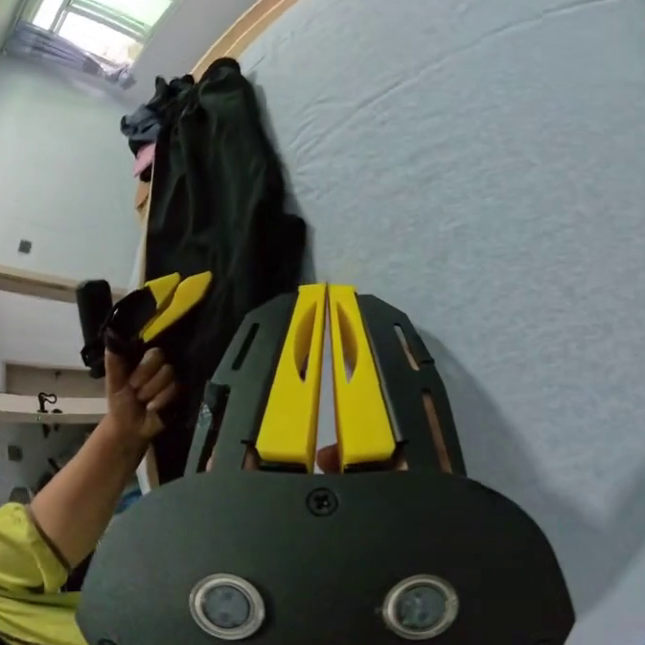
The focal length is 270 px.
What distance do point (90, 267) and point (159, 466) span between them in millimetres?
3249

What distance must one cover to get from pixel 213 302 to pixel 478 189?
357 millimetres

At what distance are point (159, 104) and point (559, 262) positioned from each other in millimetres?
3099

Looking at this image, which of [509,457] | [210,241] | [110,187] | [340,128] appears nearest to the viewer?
[509,457]

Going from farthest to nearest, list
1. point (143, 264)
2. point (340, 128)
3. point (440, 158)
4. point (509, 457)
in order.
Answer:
1. point (143, 264)
2. point (340, 128)
3. point (440, 158)
4. point (509, 457)

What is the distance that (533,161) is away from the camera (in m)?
0.156

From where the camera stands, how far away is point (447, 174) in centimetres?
20.3

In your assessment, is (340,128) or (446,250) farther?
(340,128)

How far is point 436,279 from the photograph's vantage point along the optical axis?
0.209 metres

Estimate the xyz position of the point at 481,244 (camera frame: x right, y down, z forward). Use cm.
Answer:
(12.6, -6.0, 18.7)

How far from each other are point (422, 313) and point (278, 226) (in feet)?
0.641

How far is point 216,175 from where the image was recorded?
1.362 feet

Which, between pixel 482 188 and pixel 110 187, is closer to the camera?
pixel 482 188

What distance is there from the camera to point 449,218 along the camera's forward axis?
203 millimetres

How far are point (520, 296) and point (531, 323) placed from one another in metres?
0.021

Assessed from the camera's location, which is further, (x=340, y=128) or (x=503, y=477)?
(x=340, y=128)

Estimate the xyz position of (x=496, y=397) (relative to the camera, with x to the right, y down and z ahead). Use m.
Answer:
(0.131, 0.058, 0.175)

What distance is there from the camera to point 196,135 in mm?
447

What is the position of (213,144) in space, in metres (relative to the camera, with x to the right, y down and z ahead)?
(-0.213, -0.337, 0.426)

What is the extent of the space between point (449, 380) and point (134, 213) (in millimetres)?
3905

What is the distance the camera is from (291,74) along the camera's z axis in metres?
0.358

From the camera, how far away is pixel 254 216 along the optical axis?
0.302m

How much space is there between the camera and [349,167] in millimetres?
269
